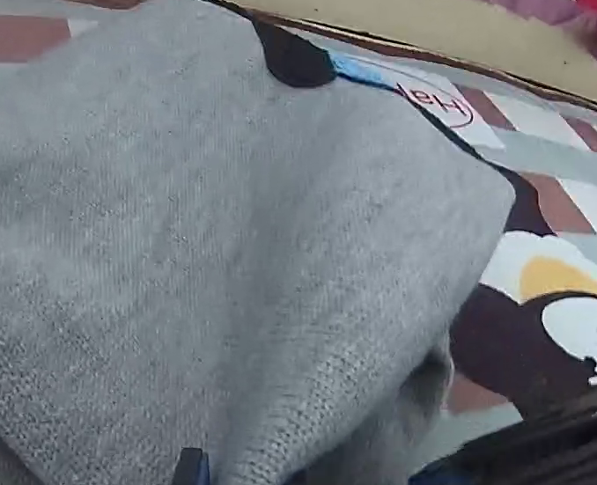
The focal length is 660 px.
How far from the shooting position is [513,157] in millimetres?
483

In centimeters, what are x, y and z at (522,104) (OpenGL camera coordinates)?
(21.2, 13.4, -59.4)

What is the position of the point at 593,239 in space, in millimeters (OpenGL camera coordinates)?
(213, 7, -446)

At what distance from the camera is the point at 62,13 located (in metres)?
0.398

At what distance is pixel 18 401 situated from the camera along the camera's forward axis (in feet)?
0.457

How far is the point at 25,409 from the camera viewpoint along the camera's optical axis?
5.50 inches

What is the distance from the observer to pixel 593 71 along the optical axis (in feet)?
2.470

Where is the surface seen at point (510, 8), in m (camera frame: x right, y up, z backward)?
(0.219, 0.245, -0.629)

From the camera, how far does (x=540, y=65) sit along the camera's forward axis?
0.708 m

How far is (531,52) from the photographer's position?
69.0cm

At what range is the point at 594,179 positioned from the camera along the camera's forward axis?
54.4cm

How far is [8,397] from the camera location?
138mm
